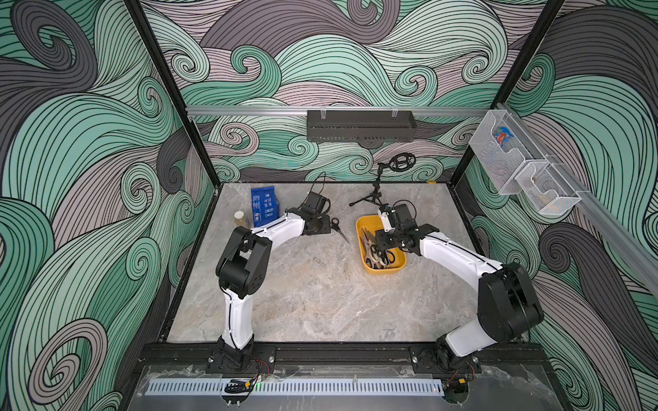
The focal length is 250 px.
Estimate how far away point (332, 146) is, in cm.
111.2
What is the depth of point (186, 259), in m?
1.021
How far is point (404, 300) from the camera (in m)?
0.866
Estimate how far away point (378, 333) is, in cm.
80.2
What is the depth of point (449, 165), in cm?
120.6
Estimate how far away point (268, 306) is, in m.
0.856
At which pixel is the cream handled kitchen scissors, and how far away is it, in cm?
(366, 244), 98.9 cm
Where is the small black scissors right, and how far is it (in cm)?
(337, 228), 106.1 cm
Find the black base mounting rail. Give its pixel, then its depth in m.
(157, 358), 0.758 m
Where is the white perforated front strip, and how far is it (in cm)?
(157, 386), 70.8 cm
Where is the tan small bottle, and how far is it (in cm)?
(238, 216), 97.5 cm
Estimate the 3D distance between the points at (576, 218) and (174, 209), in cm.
126.5
